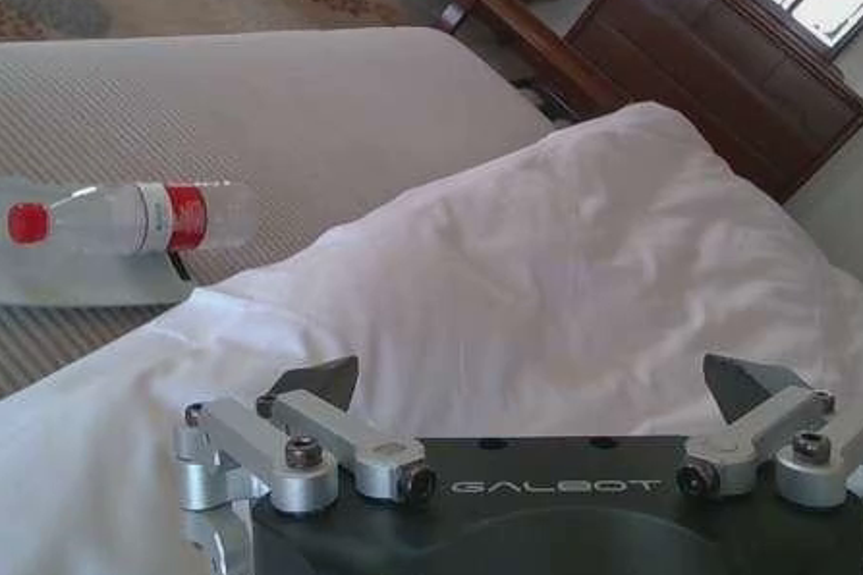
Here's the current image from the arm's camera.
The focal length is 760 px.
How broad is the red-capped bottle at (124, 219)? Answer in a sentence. The red-capped bottle at (124, 219) is roughly 5.9 cm across.
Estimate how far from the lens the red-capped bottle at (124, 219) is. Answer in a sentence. The distance between the lens and the red-capped bottle at (124, 219) is 63.1 cm.
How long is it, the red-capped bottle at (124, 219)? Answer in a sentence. The longest visible dimension of the red-capped bottle at (124, 219) is 21.2 cm.
